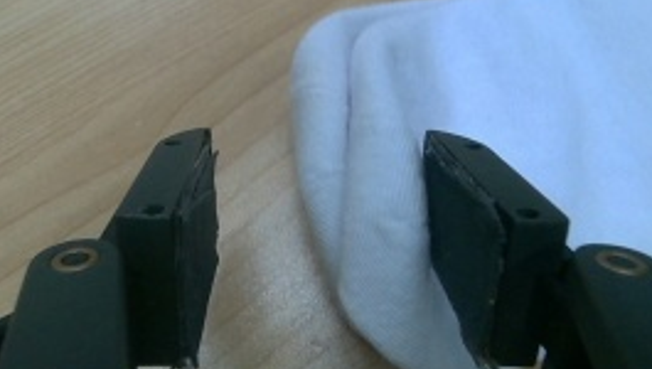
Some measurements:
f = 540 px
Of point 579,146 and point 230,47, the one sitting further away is point 230,47.
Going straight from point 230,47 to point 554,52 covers 0.084 m.
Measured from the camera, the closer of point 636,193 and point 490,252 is point 490,252.
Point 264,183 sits 0.130 m from the camera.
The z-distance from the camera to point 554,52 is 0.136 m.
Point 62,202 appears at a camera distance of 0.128 m.
